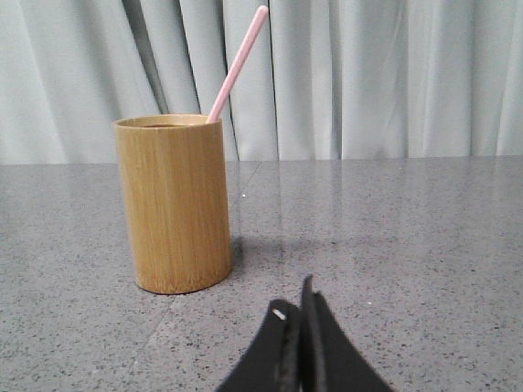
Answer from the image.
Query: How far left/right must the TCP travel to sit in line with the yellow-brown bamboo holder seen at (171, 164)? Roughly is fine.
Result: About 9 centimeters to the left.
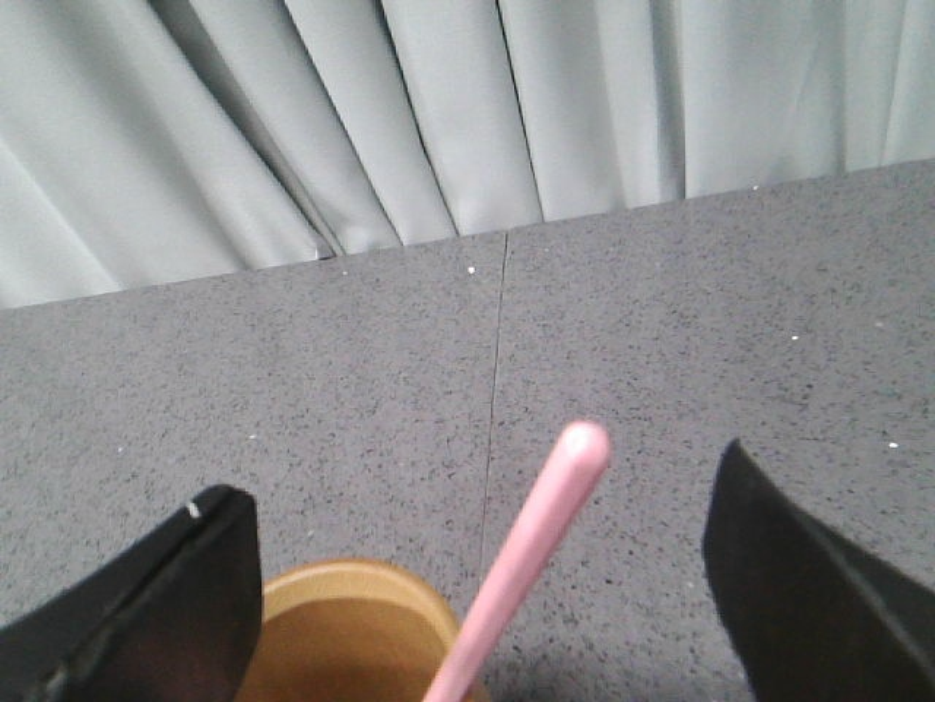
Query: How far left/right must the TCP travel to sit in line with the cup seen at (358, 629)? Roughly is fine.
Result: About 3 centimeters to the left.
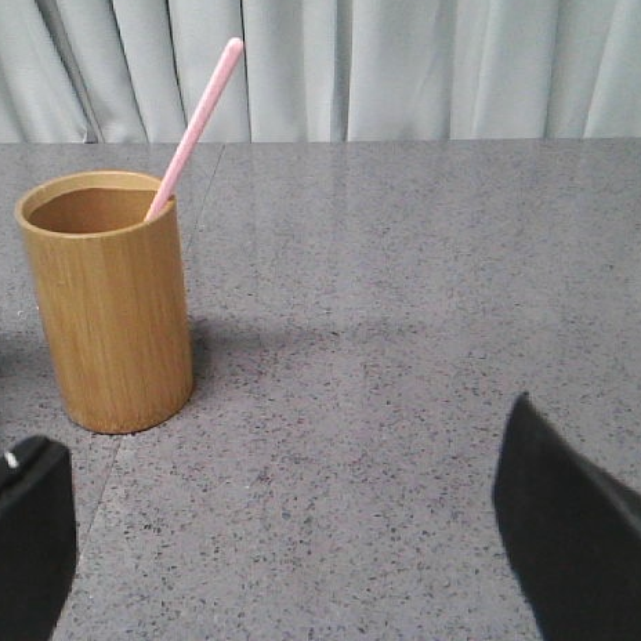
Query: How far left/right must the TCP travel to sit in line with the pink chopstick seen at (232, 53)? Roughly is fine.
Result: About 2 centimeters to the left.
